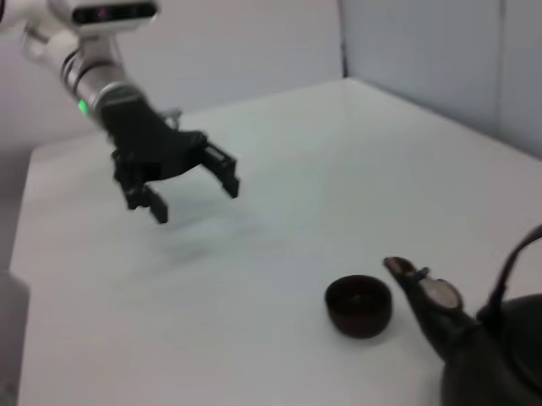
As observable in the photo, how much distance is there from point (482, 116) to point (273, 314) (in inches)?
16.92

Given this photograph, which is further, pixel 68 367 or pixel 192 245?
pixel 192 245

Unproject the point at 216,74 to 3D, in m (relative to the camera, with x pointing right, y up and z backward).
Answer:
(-0.109, 0.235, -0.930)

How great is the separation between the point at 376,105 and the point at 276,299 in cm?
52.4

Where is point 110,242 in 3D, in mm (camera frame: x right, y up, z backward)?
(-185, -43, -573)

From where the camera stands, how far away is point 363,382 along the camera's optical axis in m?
0.36

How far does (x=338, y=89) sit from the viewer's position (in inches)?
38.71

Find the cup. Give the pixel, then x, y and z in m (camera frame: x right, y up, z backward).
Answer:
(359,304), at (0.067, -0.081, -0.413)

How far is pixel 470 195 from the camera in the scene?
567 mm

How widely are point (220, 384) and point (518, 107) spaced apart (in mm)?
483

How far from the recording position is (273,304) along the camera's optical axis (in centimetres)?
44.3

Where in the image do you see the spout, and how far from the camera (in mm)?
[421, 290], 286 mm

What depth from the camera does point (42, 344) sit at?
1.428 feet

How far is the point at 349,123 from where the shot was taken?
2.677 ft

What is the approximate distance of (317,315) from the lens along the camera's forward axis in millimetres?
423

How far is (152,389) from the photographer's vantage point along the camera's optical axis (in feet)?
1.23

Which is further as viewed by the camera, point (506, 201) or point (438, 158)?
point (438, 158)

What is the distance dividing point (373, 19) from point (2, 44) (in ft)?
1.92

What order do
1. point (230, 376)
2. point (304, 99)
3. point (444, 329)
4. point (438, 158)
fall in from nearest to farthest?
point (444, 329), point (230, 376), point (438, 158), point (304, 99)
